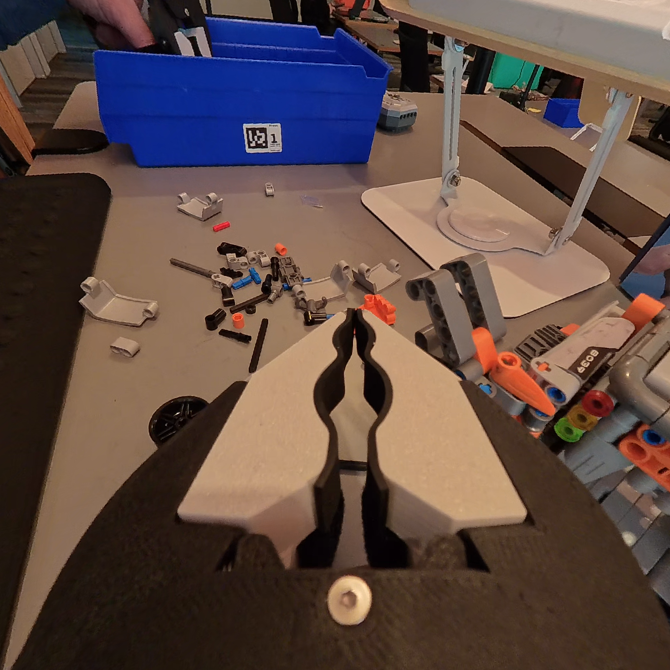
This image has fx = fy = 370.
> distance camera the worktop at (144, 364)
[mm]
235 mm or so.
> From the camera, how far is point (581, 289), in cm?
Estimated at 31.5 cm.
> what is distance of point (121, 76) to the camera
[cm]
About 34.8 cm from the camera.
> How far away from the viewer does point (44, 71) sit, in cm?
396.2 cm from the camera.
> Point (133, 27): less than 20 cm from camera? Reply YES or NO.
NO
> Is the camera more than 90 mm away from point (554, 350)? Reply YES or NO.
YES
